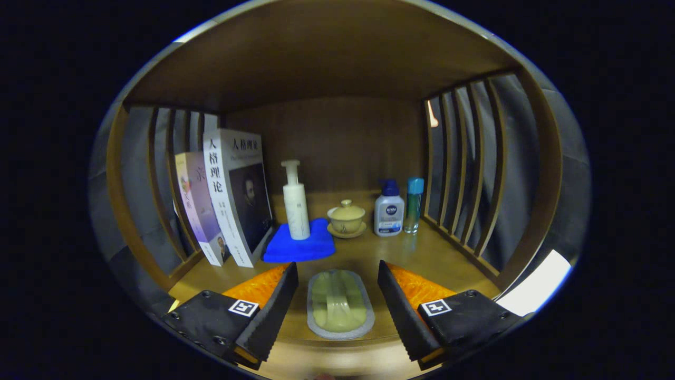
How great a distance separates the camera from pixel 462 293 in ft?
0.21

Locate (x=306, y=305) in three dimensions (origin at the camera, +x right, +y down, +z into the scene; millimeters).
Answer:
(-45, 165, 183)

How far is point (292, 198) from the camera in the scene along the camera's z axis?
1.030 ft

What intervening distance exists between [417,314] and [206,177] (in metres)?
0.30

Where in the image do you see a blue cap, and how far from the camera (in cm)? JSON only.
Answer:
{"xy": [390, 189], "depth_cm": 32.9}

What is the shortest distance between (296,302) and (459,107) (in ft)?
1.46

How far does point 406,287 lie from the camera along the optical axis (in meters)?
0.10

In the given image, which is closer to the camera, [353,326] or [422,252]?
[353,326]

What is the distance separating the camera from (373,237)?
1.177 feet

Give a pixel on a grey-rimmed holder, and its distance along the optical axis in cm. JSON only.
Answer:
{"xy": [340, 310], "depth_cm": 13.4}

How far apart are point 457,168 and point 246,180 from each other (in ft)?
1.28

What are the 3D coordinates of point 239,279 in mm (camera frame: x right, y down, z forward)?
(-169, 158, 220)

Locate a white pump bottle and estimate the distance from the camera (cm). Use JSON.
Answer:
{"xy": [295, 203], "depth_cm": 31.7}

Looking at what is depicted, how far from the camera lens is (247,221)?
267 mm

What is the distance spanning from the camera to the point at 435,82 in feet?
0.71

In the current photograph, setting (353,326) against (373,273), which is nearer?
(353,326)

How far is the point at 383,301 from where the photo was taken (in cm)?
18.5

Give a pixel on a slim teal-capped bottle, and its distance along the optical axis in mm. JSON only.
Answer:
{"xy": [414, 206], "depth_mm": 344}

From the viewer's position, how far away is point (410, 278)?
0.11 metres

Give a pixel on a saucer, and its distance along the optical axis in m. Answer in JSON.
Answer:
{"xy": [347, 235], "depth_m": 0.346}

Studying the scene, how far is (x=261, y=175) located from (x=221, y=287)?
275 mm

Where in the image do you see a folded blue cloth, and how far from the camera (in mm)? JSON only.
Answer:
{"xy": [300, 244], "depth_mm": 308}

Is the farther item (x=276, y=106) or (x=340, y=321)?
(x=276, y=106)
